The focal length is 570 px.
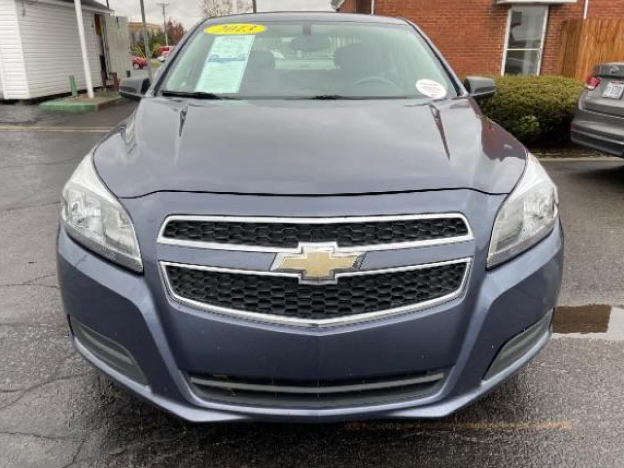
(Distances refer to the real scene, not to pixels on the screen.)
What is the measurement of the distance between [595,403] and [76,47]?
19.4 metres

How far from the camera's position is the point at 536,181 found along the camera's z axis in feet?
7.37

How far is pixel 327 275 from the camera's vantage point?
6.01 ft

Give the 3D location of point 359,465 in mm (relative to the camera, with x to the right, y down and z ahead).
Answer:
(186, 907, 2212)

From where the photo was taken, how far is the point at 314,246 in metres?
1.83

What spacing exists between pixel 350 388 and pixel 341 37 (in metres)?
2.41

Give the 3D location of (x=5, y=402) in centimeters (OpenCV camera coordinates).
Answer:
(-139, 76, 259)

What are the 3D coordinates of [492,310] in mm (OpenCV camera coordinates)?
(616, 260, 1932)

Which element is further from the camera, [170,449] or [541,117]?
[541,117]

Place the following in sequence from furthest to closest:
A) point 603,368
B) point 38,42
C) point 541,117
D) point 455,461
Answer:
point 38,42
point 541,117
point 603,368
point 455,461

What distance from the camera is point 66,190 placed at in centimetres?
228

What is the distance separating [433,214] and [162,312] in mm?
953

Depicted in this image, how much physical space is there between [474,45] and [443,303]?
1266 cm

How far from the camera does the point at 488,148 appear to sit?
7.66ft

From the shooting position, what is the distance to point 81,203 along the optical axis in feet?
7.04

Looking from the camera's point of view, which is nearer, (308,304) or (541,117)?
(308,304)

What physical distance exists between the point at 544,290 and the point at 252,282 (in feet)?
3.59

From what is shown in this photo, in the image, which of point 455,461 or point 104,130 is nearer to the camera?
point 455,461

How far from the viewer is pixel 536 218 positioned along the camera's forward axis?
2161 mm

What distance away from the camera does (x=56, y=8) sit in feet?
55.8

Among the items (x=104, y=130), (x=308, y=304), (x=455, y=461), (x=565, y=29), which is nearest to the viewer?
(x=308, y=304)

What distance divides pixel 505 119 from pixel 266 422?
7119 mm

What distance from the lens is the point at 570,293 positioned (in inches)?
149
